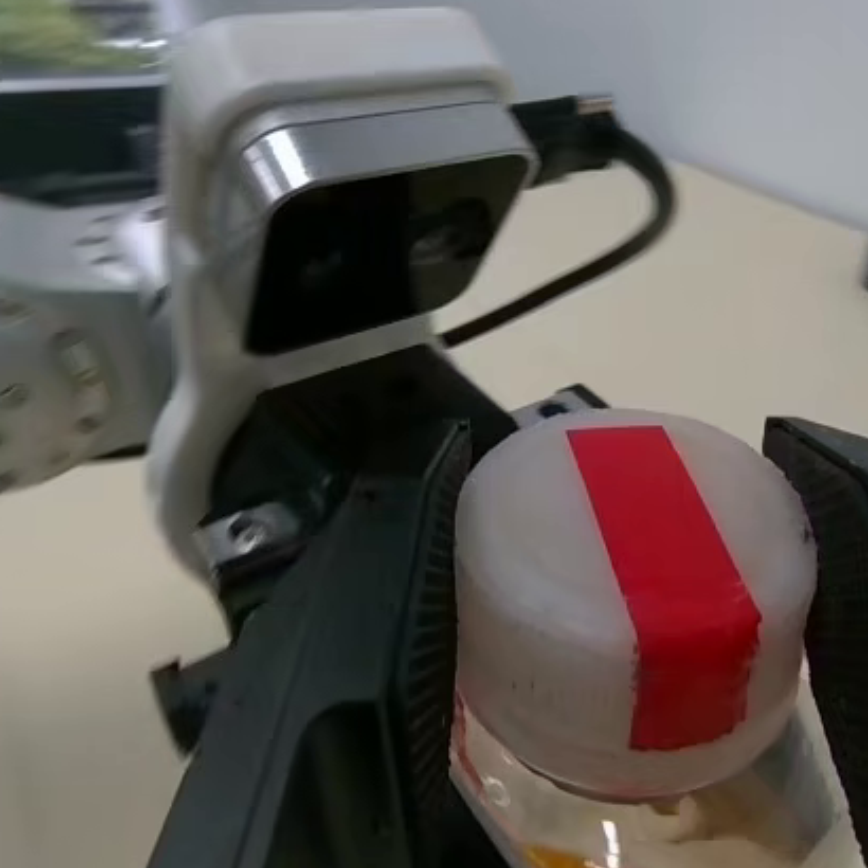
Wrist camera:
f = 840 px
Estimate how far from the lens the pink-and-white cap @ (629, 600) is. (in centimeters) Roughly is fine. Tell me briefly.
Answer:
Depth: 8 centimetres.
Wider than 2 centimetres? I mean the pink-and-white cap @ (629, 600). Return a boolean.
Answer:
True
